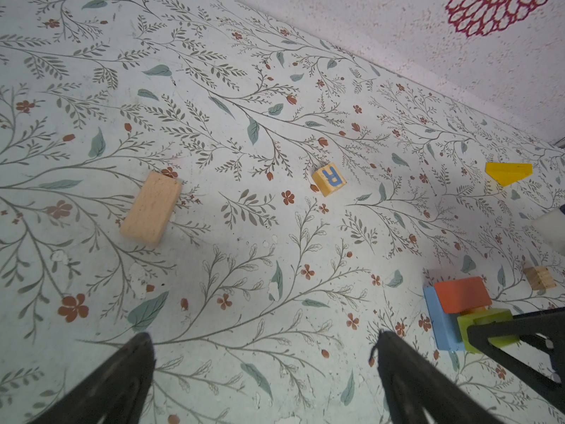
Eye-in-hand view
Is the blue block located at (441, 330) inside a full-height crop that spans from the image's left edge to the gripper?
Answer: no
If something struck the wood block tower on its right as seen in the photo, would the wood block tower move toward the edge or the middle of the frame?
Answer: the middle
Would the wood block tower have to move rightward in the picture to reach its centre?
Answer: no
